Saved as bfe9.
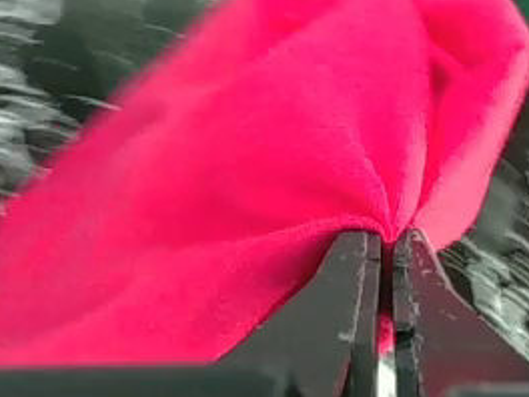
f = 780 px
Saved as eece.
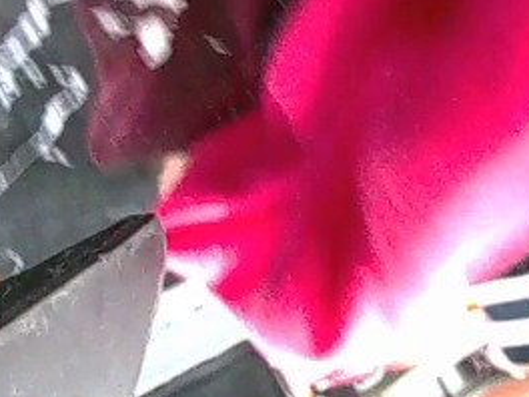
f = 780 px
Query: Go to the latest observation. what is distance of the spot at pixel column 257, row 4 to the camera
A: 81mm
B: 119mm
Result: B
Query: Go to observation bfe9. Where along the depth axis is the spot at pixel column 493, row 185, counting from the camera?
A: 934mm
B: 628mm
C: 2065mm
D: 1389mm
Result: B
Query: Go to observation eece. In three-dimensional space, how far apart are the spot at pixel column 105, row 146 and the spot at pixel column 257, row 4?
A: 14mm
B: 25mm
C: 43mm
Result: C
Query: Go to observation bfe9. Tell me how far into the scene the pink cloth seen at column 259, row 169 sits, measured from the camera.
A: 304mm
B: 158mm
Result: B
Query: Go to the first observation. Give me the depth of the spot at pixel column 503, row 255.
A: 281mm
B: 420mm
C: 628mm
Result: C
